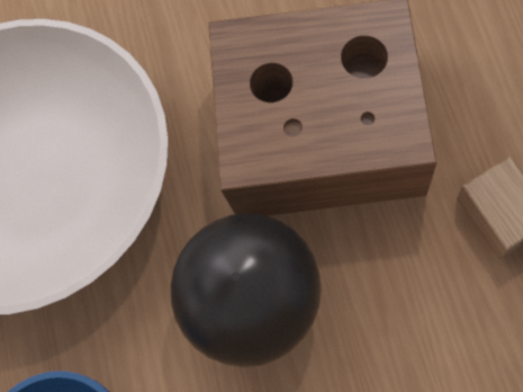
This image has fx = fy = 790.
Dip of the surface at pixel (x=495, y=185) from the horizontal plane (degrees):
0
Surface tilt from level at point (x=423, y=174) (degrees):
90
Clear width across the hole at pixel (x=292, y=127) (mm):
7
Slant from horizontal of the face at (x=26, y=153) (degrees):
0
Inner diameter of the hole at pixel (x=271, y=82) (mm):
17
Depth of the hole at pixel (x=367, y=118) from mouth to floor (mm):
3
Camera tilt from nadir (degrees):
17
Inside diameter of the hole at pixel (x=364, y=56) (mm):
19
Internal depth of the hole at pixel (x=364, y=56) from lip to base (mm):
18
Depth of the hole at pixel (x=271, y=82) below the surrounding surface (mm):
30
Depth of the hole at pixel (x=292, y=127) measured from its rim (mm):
3
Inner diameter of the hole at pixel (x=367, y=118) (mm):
6
